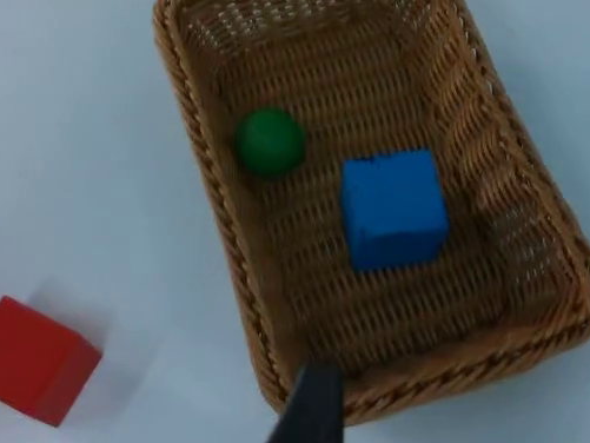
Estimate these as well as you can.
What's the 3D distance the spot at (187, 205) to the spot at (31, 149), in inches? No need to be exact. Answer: 4in
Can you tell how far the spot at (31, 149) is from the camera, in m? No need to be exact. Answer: 0.48m
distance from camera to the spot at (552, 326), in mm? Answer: 367mm
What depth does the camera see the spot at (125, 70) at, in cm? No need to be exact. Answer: 51cm
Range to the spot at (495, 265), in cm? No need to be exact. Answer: 43cm
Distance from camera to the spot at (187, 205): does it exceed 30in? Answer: no
